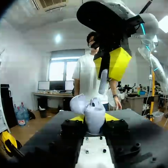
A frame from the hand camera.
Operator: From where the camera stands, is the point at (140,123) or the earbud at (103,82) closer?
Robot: Should be the earbud at (103,82).
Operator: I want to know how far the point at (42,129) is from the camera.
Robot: Around 0.301 m.
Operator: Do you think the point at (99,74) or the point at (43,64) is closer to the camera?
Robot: The point at (99,74) is closer to the camera.
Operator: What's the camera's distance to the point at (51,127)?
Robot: 0.339 m, roughly.
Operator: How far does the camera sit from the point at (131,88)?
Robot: Its depth is about 1.672 m.
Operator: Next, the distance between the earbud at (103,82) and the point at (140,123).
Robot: My estimate is 0.452 m.
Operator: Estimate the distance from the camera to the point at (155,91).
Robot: About 1.360 m from the camera.
